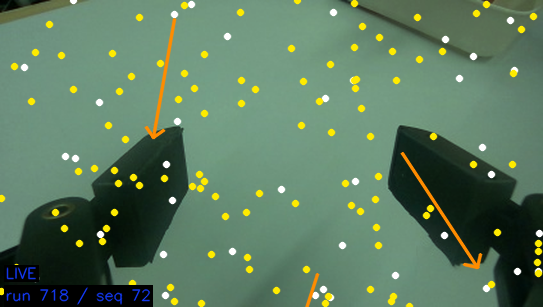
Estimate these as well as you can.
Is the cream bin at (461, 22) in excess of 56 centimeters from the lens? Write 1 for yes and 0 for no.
0
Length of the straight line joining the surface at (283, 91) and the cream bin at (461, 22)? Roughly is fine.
Around 20 centimeters.
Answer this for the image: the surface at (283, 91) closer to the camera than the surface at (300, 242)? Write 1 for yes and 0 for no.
0
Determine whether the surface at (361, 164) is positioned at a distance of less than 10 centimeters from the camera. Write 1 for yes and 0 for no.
0
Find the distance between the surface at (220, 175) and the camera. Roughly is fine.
It's 19 centimeters away.
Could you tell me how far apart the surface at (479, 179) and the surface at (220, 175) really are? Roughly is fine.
About 15 centimeters, straight-line.
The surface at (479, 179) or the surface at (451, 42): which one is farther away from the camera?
Looks like the surface at (451, 42).
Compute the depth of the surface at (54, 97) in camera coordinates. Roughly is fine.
Roughly 22 centimeters.
